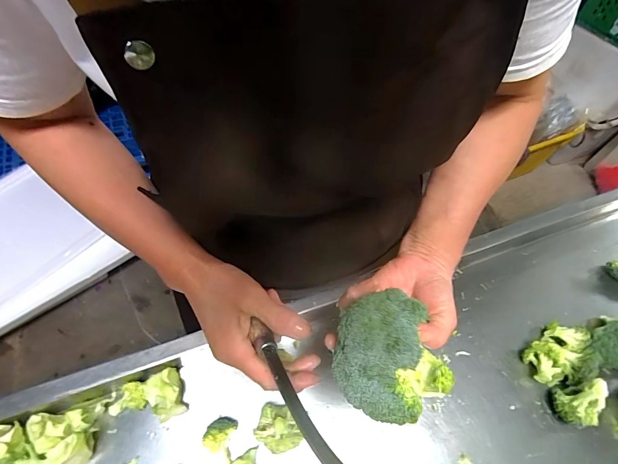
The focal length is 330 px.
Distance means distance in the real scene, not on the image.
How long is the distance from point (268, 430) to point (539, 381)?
0.330 meters

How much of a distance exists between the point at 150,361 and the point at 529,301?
515mm

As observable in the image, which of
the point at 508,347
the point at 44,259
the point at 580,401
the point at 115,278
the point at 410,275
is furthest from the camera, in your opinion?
the point at 115,278

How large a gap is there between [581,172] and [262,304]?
1.953 m

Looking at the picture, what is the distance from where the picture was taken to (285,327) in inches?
10.60

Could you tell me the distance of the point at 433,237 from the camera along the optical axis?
348 mm

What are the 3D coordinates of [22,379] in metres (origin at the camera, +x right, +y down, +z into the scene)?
(-0.885, 0.458, 1.035)

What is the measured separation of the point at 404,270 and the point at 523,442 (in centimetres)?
25.6

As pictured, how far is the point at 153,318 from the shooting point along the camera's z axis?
118.3 cm

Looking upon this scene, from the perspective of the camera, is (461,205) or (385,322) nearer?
(385,322)

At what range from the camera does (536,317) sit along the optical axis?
0.469 m

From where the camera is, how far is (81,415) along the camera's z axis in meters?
0.349

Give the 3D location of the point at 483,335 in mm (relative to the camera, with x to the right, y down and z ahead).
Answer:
(234, 139, 449)

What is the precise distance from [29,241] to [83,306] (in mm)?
285

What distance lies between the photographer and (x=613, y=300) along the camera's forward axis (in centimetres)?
47.5

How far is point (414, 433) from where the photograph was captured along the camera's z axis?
1.254 feet

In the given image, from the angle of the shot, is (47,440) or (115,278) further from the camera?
(115,278)

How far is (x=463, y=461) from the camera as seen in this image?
0.367 meters

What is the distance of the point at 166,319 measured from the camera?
1176mm

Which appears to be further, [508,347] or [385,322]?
[508,347]

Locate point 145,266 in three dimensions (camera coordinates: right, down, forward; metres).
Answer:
(-0.610, 0.128, 1.244)

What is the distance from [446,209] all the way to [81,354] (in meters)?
1.239

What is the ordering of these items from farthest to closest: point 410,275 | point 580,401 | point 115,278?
point 115,278
point 580,401
point 410,275
